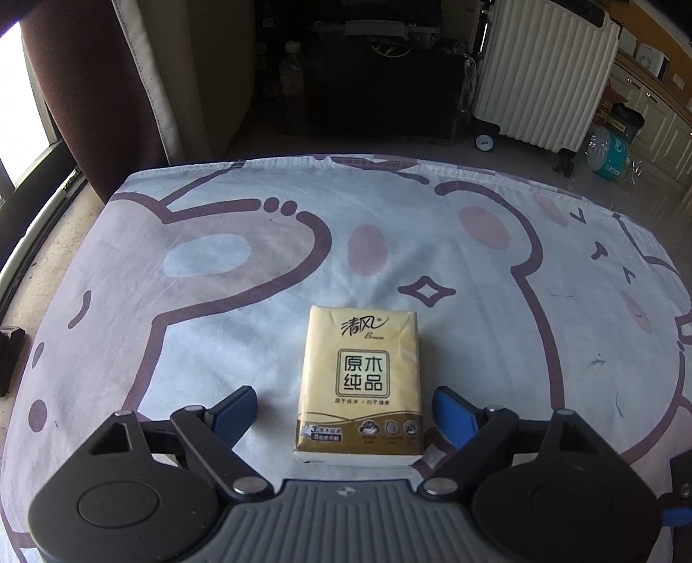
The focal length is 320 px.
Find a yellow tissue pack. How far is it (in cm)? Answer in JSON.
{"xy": [360, 383], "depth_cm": 13.6}
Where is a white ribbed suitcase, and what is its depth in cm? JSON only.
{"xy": [541, 74], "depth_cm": 49.6}
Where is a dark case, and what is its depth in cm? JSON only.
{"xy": [381, 87], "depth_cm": 54.1}
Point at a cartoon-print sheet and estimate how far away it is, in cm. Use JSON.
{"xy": [216, 303], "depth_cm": 18.7}
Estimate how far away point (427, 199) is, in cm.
24.9
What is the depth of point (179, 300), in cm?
18.8
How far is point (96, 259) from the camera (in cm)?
20.8
